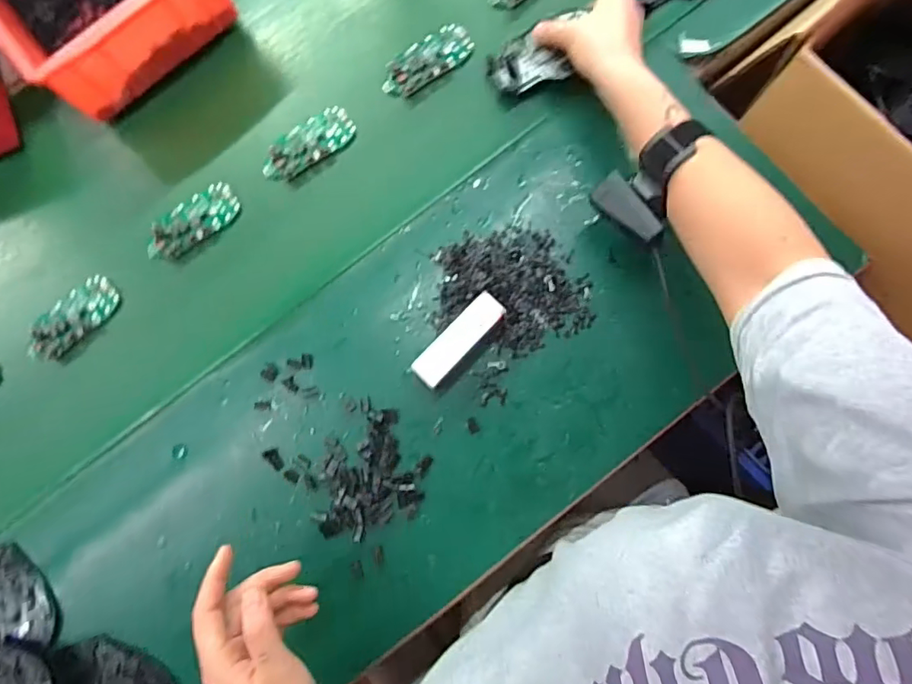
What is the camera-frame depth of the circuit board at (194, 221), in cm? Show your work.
Opposite edges: (147, 253), (237, 196)
True span across the view ≈ 10.9 cm
Span in pixels = sqrt((237 - 147)^2 + (253 - 196)^2) = 107 px
Focal length ≈ 530 px
Depth = focal length * true span / span in pixels = 530 * 10.9 / 107 = 54.0 cm
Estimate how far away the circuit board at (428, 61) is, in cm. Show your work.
Opposite edges: (382, 89), (469, 34)
True span across the view ≈ 10.7 cm
Span in pixels = sqrt((469 - 382)^2 + (89 - 34)^2) = 103 px
Depth = focal length * true span / span in pixels = 530 * 10.7 / 103 = 55.1 cm
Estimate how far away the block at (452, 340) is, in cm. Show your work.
Opposite edges: (499, 301), (420, 380)
True span across the view ≈ 10.1 cm
Span in pixels = sqrt((499 - 420)^2 + (380 - 301)^2) = 112 px
Depth = focal length * true span / span in pixels = 530 * 10.1 / 112 = 47.8 cm
